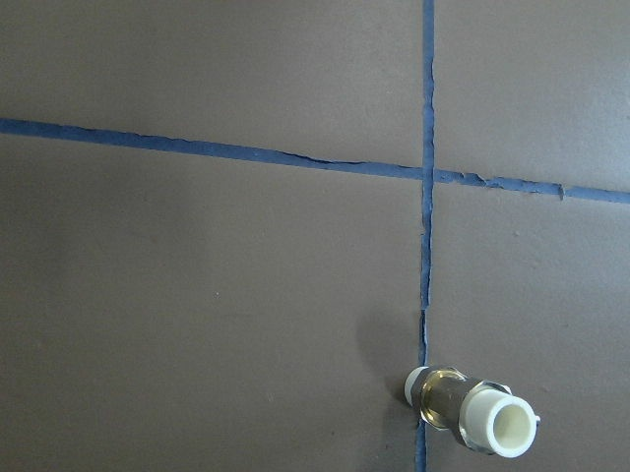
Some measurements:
- How far away from the viewer does pixel x=359, y=420 sit?
- In camera coordinates, pixel x=359, y=420 has a depth of 32.8cm.
- Find the depth of pixel x=228, y=216.
- The depth at pixel x=228, y=216 is 32.0cm.
- Tell me how far into the scene pixel x=68, y=199 sits, measured from the camera.
- Pixel x=68, y=199 lies at roughly 29.5cm from the camera.
- Could you estimate how far pixel x=381, y=422 is from the camera?
- Along the camera's viewing axis, pixel x=381, y=422 is 33.2cm out.
